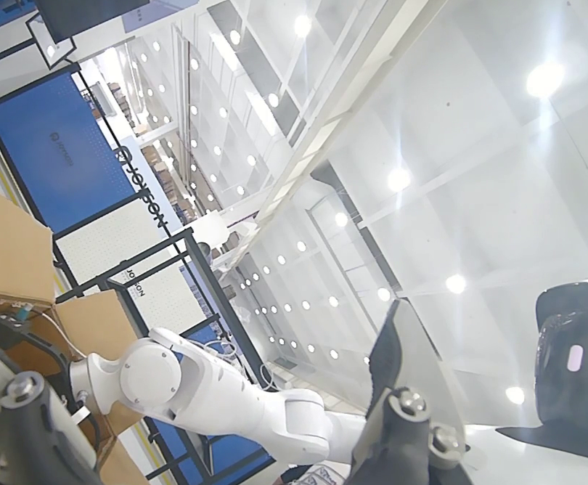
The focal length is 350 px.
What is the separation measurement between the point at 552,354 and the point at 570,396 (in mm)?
63

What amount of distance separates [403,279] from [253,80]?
12.878ft

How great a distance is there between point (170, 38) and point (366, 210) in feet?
13.08

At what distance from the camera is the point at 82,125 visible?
3.13m

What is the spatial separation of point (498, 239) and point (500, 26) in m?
2.43

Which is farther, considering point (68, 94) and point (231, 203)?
point (231, 203)

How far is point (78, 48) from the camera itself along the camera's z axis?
307.8 centimetres

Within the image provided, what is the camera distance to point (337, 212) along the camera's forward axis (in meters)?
6.35

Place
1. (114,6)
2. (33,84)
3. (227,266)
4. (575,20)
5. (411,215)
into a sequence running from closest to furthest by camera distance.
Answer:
(114,6) < (33,84) < (575,20) < (411,215) < (227,266)

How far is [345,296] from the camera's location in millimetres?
6645

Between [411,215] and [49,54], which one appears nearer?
[49,54]

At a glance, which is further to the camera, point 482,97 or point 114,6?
point 482,97

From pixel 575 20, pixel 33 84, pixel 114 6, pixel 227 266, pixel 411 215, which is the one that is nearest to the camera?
pixel 114 6

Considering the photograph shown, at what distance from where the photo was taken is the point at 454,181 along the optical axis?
4991mm

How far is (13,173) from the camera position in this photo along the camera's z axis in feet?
9.47

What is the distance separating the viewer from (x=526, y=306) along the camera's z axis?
4619 millimetres

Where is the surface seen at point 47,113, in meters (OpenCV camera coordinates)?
(-2.316, -1.262, 3.046)

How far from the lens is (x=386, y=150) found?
18.202 feet

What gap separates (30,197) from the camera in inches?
114.60

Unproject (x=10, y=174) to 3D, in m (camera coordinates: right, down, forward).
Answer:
(-2.674, -0.693, 2.921)

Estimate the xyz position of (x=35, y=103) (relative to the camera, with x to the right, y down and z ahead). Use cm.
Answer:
(-243.2, -136.3, 302.5)

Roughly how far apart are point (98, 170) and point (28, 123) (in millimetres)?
801

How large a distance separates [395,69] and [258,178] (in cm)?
258.0
